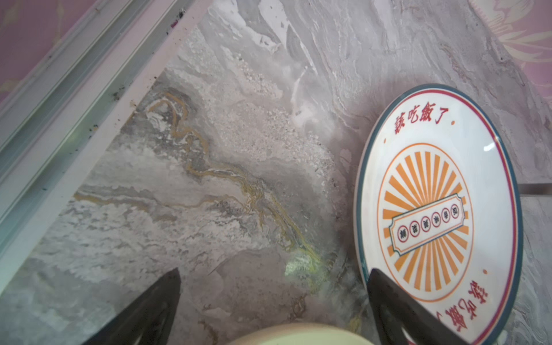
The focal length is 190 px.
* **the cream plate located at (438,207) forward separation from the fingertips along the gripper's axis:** 0.08 metres.
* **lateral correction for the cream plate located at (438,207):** Right.
